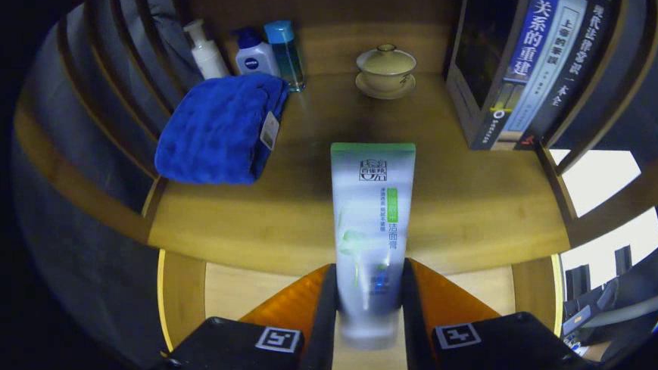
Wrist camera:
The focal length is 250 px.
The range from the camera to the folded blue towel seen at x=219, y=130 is 286 mm.
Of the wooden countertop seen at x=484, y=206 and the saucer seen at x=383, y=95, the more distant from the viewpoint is the saucer.
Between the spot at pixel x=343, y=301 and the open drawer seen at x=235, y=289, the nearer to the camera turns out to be the spot at pixel x=343, y=301.
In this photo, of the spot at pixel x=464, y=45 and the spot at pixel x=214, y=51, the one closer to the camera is the spot at pixel x=464, y=45.
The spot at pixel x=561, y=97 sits 169 mm from the camera.
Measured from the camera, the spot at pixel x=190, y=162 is 279 mm away.
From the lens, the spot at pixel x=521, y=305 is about 255 mm away.
